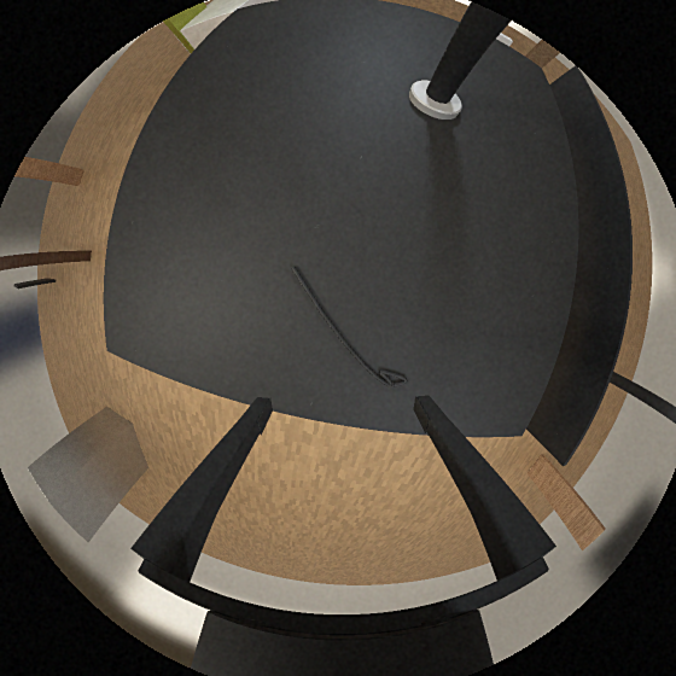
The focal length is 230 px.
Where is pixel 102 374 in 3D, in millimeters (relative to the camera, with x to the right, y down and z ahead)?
(-2154, 336, 1221)

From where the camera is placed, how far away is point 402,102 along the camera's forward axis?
0.681 ft

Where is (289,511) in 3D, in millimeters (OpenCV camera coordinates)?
(-411, 1455, 1471)

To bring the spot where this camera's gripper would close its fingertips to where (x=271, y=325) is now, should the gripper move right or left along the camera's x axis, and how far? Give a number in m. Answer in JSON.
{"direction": "left", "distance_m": 0.097}

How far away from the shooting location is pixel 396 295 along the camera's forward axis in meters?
0.291

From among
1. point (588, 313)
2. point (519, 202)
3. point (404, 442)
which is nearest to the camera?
point (519, 202)

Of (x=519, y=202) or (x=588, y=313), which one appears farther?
(x=588, y=313)

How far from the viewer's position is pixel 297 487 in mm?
1373

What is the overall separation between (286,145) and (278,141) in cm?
1.7

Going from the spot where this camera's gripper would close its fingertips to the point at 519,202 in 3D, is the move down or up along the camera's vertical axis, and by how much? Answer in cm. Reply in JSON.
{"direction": "up", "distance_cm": 26.8}

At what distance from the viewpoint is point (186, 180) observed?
0.247 metres

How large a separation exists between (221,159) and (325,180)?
6.98 inches

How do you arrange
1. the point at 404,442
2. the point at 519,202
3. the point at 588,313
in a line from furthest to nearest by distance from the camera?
the point at 404,442, the point at 588,313, the point at 519,202

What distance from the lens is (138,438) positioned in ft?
4.505

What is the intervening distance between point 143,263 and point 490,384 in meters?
0.652

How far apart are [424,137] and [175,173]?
0.411m

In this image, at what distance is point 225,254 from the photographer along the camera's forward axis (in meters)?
0.280

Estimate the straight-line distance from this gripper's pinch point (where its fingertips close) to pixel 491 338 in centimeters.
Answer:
30.3

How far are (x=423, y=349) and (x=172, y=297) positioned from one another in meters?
0.405

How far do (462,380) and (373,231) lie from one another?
266 millimetres

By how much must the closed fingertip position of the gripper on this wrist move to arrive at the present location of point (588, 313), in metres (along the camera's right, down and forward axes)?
(0.548, -0.094, 0.143)

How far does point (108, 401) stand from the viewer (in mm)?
1294

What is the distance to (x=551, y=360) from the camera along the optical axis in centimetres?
31.0

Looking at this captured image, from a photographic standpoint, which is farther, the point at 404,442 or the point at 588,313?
the point at 404,442

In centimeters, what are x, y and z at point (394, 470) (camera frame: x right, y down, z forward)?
(37.9, 89.2, 130.8)

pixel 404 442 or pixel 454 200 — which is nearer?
pixel 454 200

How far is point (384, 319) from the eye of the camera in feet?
0.984
